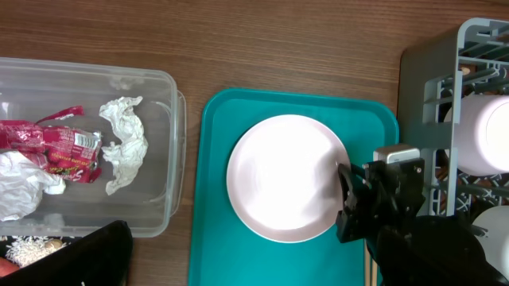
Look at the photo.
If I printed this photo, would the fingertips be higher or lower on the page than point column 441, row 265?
In the photo, the fingertips appear higher than point column 441, row 265.

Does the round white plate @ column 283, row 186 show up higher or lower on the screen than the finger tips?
In the image, the round white plate @ column 283, row 186 appears higher than the finger tips.

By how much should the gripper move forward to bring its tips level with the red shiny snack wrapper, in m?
Close to 0.24 meters.

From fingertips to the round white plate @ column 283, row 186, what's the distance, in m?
approx 0.30 meters

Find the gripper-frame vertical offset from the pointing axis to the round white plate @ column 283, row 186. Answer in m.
It's 0.16 meters down.

